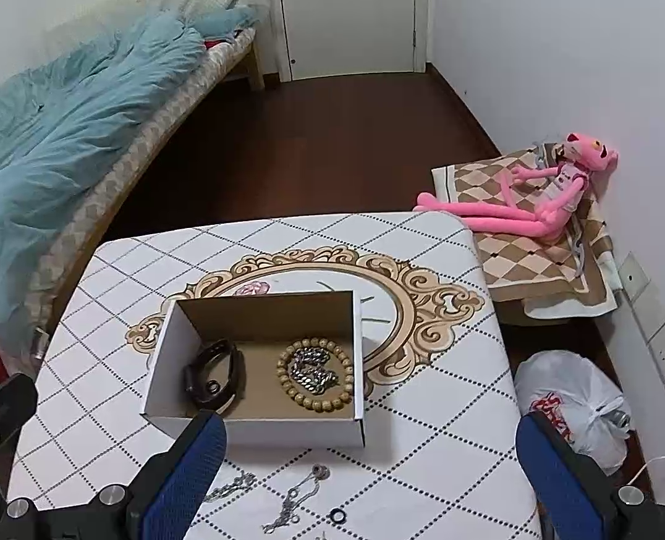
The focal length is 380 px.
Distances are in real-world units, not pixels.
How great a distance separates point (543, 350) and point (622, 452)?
30.1 centimetres

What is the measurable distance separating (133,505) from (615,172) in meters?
0.885

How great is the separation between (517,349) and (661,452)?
1.342 ft

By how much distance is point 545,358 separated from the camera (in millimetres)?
692

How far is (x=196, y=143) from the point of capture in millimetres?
1775

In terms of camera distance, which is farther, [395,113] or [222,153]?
[395,113]

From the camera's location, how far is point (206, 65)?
1.278 m

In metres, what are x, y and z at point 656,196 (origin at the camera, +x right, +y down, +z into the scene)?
(0.581, -0.157, 0.502)

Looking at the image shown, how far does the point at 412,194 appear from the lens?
128.2 centimetres

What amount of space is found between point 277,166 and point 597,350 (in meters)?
1.290

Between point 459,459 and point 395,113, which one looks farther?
point 395,113

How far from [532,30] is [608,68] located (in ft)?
1.305

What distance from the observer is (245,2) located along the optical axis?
1.728m

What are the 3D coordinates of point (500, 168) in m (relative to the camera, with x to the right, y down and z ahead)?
(0.430, -0.274, 0.906)

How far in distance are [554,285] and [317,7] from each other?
211.7 centimetres

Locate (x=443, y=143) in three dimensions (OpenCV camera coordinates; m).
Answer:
(0.462, -0.552, 1.529)

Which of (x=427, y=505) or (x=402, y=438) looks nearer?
(x=427, y=505)

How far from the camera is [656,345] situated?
0.513 metres

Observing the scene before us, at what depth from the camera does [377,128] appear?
65.43 inches

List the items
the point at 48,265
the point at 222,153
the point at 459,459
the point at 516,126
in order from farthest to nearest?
1. the point at 222,153
2. the point at 516,126
3. the point at 48,265
4. the point at 459,459

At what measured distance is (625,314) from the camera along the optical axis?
621 mm

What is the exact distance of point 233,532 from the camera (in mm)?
255

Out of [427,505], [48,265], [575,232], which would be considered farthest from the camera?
[575,232]
